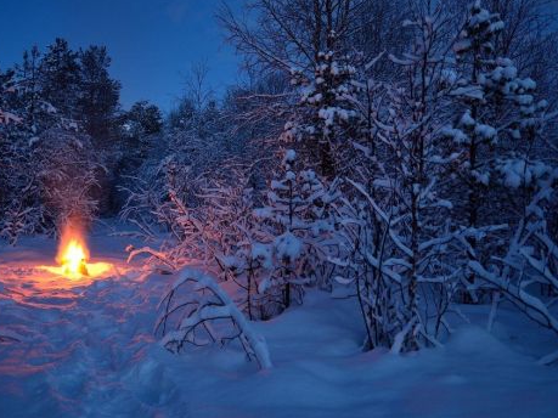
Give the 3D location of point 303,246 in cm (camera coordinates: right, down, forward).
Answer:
(33, 52, 576)

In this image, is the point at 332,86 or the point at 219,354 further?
the point at 332,86

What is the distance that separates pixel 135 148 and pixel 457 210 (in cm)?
3015

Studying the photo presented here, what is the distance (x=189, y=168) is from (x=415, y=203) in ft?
33.1

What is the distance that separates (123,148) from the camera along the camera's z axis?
31.6 meters

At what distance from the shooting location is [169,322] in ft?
17.8

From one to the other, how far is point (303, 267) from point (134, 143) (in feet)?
99.9

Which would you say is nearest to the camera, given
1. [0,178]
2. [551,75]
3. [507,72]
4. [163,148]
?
[507,72]

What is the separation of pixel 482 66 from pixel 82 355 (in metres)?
6.94

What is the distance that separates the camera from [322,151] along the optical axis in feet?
30.1

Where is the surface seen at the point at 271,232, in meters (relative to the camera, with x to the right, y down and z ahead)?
(-0.12, 0.38, 6.50)

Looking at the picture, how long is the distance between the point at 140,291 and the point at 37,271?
11.2 feet

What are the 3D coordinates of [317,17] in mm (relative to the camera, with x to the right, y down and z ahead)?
(894, -4482, 9716)

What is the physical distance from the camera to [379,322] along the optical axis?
3.82m

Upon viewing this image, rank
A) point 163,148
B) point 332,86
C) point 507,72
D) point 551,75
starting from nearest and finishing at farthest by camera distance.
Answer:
1. point 507,72
2. point 332,86
3. point 551,75
4. point 163,148

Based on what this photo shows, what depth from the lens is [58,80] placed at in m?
25.4

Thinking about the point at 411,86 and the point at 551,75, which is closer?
the point at 411,86

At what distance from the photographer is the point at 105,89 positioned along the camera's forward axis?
2857 cm

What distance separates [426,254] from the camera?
4.00 m

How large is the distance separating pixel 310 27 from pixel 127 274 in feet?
23.9

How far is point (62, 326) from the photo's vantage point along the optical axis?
497 cm

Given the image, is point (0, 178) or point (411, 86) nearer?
point (411, 86)

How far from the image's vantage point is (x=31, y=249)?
40.1 ft
